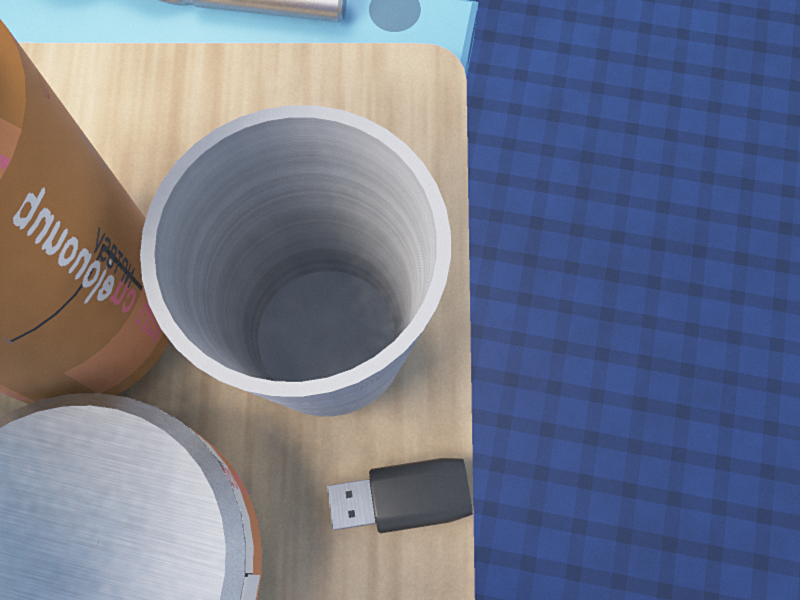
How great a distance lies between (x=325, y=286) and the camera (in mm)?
269

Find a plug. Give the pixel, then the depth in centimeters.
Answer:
(403, 496), 24.6 centimeters

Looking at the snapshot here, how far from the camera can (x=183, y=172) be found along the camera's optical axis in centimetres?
19.7

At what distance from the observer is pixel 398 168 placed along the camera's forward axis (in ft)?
0.664

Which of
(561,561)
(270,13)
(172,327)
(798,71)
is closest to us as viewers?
(172,327)

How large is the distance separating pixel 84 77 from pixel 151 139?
0.108 feet

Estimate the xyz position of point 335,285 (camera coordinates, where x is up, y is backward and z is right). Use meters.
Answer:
(0.004, -0.269, -0.019)

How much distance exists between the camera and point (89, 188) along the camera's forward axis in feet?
0.627

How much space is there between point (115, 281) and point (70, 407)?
0.038m

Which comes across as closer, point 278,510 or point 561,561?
point 278,510

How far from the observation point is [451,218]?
0.280 meters

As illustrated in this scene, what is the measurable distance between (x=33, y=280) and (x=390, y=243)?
0.090m

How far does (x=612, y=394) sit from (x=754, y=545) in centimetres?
19.6

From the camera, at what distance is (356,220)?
0.239 meters

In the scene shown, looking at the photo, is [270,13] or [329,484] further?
[270,13]

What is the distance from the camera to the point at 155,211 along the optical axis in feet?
0.639

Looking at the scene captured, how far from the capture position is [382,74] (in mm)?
295

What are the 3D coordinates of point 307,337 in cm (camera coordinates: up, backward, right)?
(-1.1, -26.5, -2.7)
